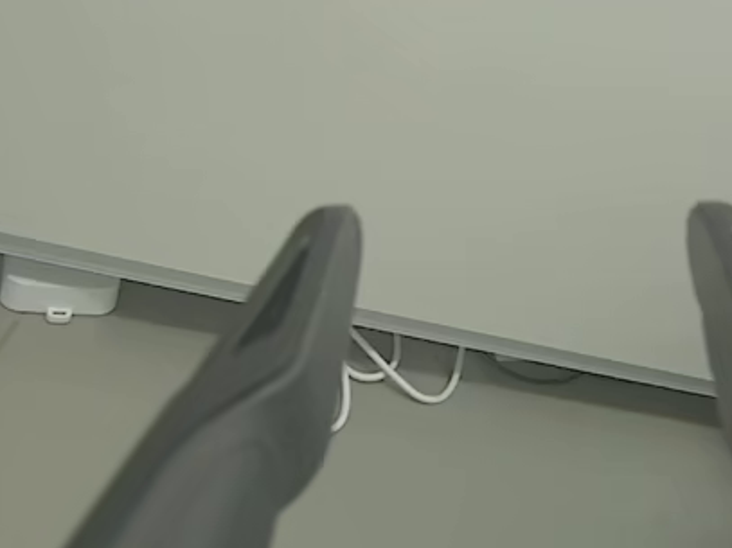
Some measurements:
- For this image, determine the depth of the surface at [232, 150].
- approx. 0.732 metres
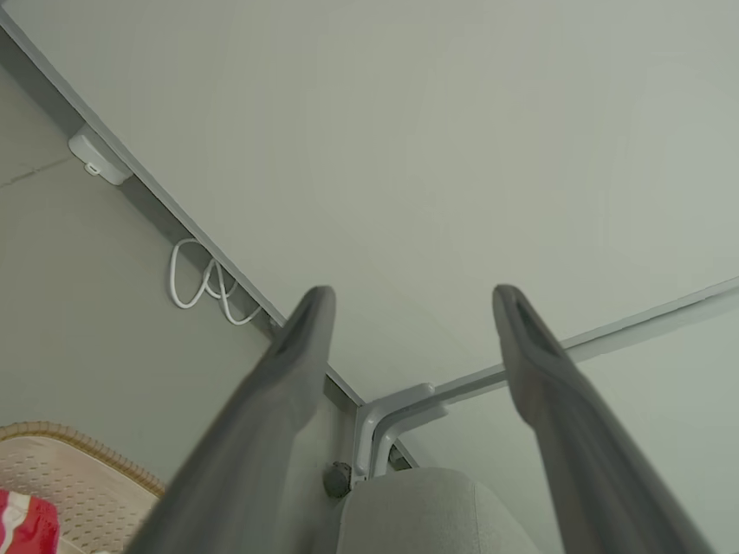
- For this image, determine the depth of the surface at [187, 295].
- approx. 0.785 metres
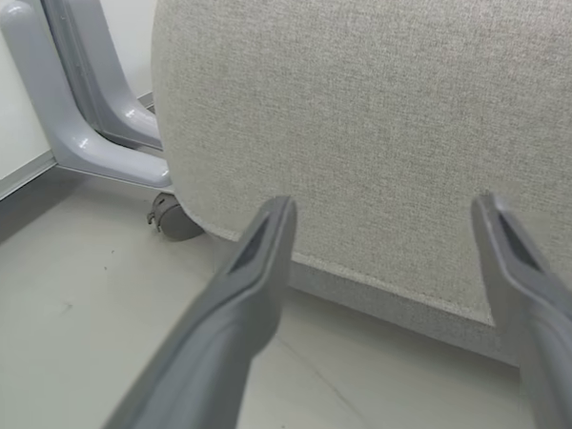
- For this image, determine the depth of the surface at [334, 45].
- approx. 0.252 metres
